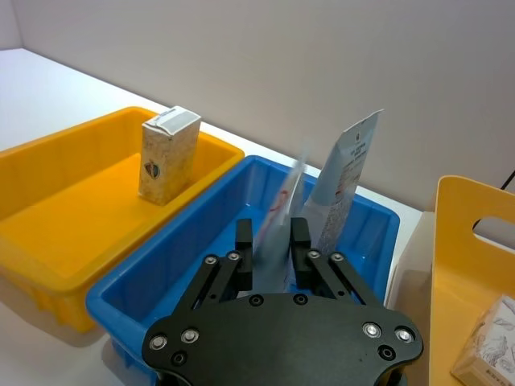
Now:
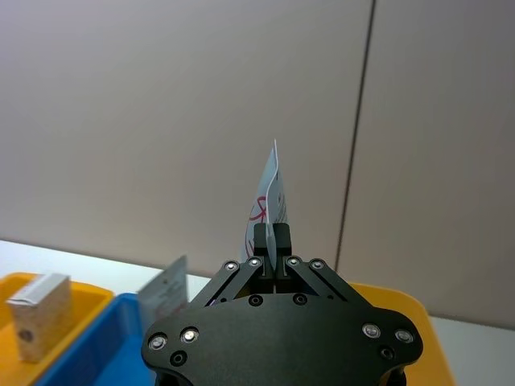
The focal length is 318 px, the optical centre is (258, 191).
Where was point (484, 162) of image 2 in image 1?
out of view
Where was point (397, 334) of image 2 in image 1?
on the gripper
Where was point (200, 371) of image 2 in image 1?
on the gripper
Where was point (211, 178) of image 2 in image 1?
[386, 38]
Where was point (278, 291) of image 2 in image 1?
moved
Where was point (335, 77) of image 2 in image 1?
out of view
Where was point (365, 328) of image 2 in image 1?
on the gripper
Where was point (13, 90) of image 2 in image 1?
out of view
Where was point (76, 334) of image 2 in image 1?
[210, 182]
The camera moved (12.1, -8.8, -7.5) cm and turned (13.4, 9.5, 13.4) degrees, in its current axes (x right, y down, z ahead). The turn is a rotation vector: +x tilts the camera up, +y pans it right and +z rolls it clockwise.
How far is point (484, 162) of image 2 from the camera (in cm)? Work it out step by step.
In image 1: out of view, so can't triangulate
Estimated depth ~ 38.7 cm
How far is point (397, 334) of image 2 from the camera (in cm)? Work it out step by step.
In image 1: it moves with the camera, so can't triangulate
Estimated depth ~ 10.5 cm
